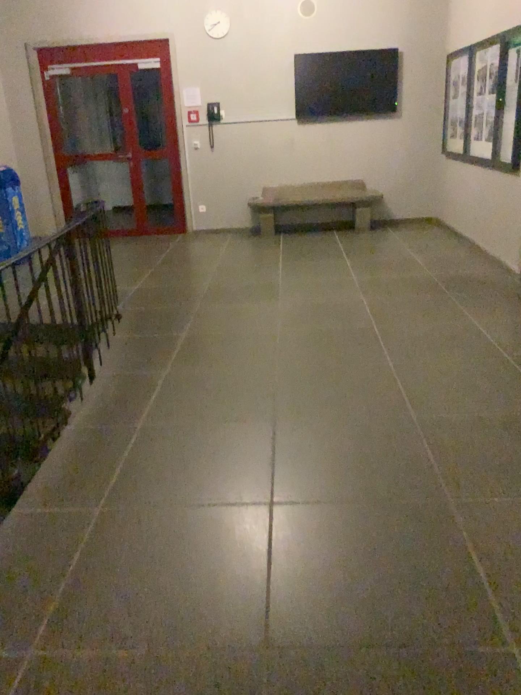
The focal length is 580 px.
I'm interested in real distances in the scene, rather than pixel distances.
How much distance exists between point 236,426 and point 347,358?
1024 mm

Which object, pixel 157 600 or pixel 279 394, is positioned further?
pixel 279 394

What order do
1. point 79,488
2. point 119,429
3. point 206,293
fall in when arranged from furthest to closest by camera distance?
point 206,293 → point 119,429 → point 79,488

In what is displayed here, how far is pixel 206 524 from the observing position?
217 cm

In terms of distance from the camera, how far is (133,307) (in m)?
4.73

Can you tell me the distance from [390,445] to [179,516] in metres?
1.00

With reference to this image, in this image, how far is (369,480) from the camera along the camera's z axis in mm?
2359

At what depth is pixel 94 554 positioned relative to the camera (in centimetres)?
206

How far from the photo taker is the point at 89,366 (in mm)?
3346

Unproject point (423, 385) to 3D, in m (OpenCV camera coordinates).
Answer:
(0.90, 0.25, 3.17)

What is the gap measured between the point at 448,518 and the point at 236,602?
0.84 metres

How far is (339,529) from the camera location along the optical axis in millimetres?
2094

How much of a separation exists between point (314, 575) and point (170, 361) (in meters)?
2.03

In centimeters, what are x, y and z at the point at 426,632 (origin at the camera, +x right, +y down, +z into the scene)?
(48, 84, 166)

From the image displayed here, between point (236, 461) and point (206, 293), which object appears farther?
point (206, 293)

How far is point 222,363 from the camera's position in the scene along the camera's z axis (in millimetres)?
3580

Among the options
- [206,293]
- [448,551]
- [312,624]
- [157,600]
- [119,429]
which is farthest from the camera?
[206,293]

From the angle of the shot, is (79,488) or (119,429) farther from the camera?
(119,429)

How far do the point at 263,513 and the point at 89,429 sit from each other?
1.13m

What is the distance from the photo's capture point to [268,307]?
4.57 meters

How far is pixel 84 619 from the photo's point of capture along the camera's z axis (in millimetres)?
1784

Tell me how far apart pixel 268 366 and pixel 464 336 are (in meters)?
1.33

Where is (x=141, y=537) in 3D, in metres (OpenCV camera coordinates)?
(-0.43, 0.72, 2.12)
